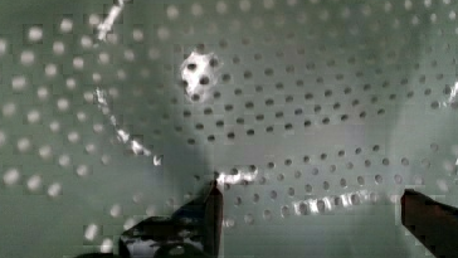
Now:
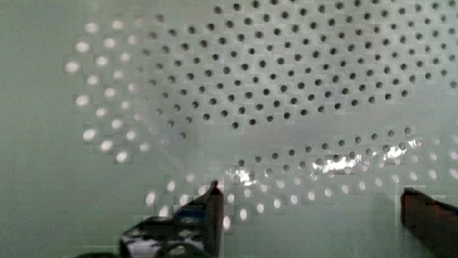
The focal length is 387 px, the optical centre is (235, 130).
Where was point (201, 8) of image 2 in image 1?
out of view
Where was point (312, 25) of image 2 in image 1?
out of view
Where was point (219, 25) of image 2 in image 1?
out of view
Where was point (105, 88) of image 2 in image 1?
out of view
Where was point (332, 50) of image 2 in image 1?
out of view
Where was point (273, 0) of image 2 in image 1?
out of view
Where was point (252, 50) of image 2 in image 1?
out of view
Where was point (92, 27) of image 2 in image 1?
out of view
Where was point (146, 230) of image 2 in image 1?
on the gripper
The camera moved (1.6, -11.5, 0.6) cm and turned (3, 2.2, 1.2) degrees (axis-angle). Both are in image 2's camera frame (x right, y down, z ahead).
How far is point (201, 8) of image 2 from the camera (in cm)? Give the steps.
Same point in image 1: out of view, so can't triangulate
Estimated depth ≈ 16.9 cm
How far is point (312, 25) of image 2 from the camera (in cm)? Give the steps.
Same point in image 1: out of view, so can't triangulate
Estimated depth ≈ 17.3 cm
